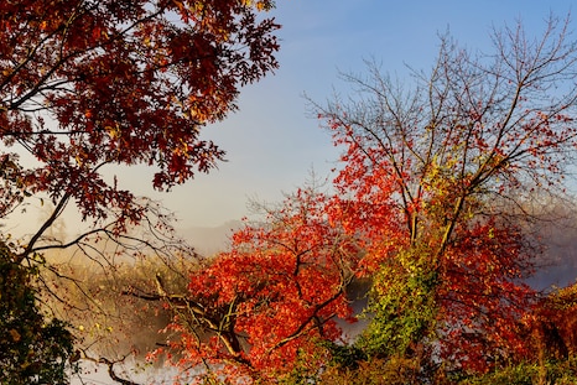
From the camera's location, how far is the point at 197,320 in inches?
439

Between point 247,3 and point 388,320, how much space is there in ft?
21.6

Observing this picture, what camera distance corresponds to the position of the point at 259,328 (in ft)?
36.8

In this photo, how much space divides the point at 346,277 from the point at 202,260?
3672mm

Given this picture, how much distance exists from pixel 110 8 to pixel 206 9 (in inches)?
38.2

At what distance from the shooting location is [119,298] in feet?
34.0

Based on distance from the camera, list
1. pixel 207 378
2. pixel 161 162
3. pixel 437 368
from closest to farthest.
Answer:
pixel 161 162 < pixel 207 378 < pixel 437 368

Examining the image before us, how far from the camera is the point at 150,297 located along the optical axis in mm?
11115

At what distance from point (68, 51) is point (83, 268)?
7209mm

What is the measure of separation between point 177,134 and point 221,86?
0.97 metres

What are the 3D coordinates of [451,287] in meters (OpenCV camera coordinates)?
(3.21, 1.88, 10.81)

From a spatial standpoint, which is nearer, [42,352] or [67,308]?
[42,352]

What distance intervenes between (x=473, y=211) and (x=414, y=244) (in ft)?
4.38

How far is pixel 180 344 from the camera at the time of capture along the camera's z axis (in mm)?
12580

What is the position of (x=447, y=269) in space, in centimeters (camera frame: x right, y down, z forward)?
(315, 152, 1086)

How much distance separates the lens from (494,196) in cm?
1090

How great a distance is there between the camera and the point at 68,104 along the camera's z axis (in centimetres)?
582

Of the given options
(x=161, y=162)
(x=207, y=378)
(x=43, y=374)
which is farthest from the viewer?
(x=207, y=378)

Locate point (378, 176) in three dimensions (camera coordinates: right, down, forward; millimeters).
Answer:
(1854, -328, 11400)

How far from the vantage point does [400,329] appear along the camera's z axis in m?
10.5

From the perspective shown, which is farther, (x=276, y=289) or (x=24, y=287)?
(x=276, y=289)

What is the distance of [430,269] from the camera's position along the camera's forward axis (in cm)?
1045

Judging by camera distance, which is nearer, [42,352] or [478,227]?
[42,352]
